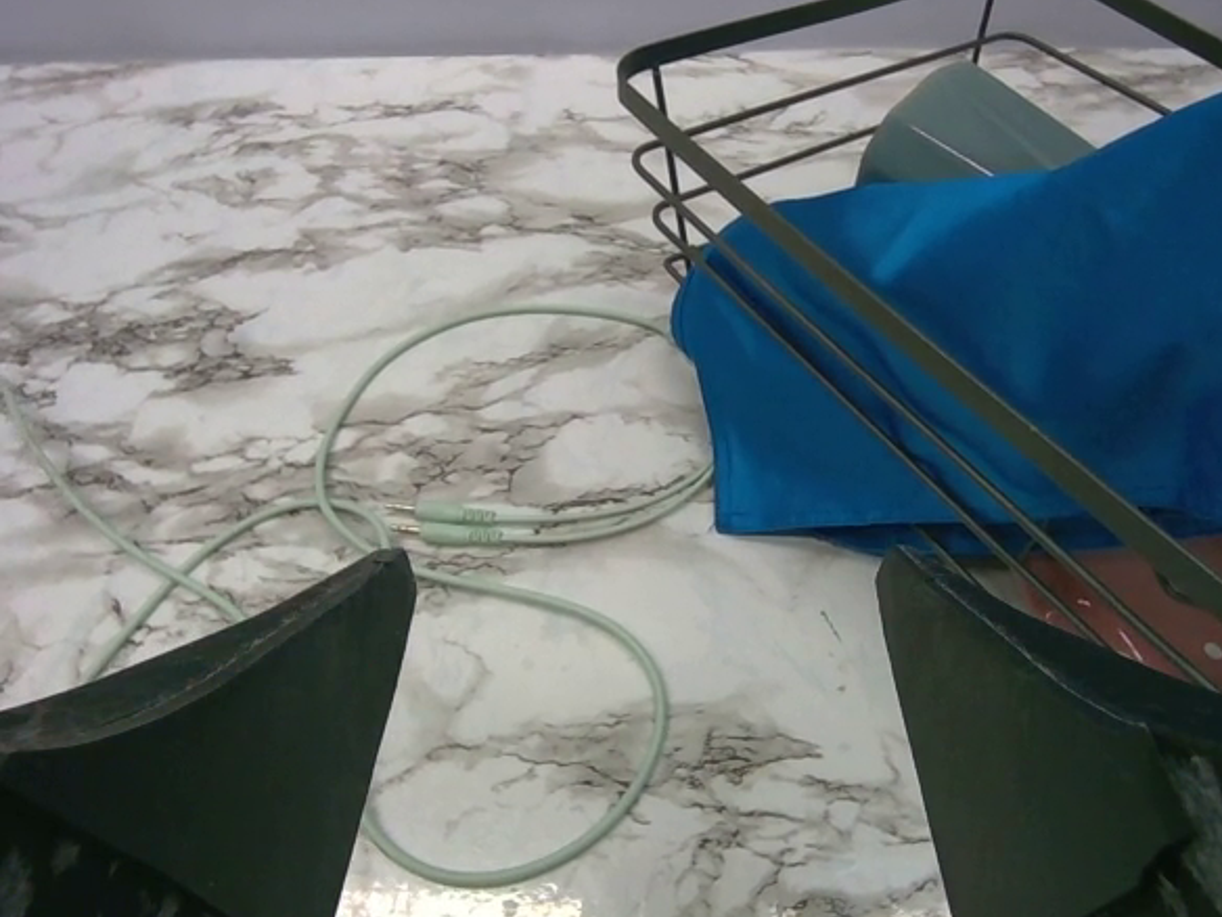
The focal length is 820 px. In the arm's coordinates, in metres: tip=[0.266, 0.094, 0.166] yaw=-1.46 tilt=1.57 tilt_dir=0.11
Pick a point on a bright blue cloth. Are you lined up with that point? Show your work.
Bright blue cloth: at (1047, 312)
Where the gripper would land if it went straight down: (693, 825)
Gap right in the picture: about 0.104 m
Gap up in the picture: about 0.087 m
Picture right, in the arm's axes = (cos(yaw), sin(yaw)) = (cos(-1.46), sin(-1.46)) = (0.111, -0.994)
Picture up, in the arm's axes = (-sin(yaw), cos(yaw)) = (0.994, 0.111)
Move = gap right * picture right + gap up * picture up = 0.104 * (0.111, -0.994) + 0.087 * (0.994, 0.111) = (0.098, -0.094) m
Goal = tip + move = (0.266, 0.094) + (0.098, -0.094) = (0.364, 0.000) m
Distance to move = sqrt(0.098^2 + (-0.094)^2) = 0.136 m
Lined up (within 0.02 m)? 0.136 >= 0.02, so no
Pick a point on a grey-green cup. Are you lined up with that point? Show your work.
Grey-green cup: at (963, 124)
Where the gripper would land if it went straight down: (693, 825)
Gap right in the picture: about 0.122 m
Gap up in the picture: about 0.233 m
Picture right, in the arm's axes = (cos(yaw), sin(yaw)) = (cos(-1.46), sin(-1.46)) = (0.111, -0.994)
Picture up, in the arm's axes = (-sin(yaw), cos(yaw)) = (0.994, 0.111)
Move = gap right * picture right + gap up * picture up = 0.122 * (0.111, -0.994) + 0.233 * (0.994, 0.111) = (0.245, -0.095) m
Goal = tip + move = (0.266, 0.094) + (0.245, -0.095) = (0.511, -0.001) m
Distance to move = sqrt(0.245^2 + (-0.095)^2) = 0.263 m
Lined up (within 0.02 m)? 0.263 >= 0.02, so no
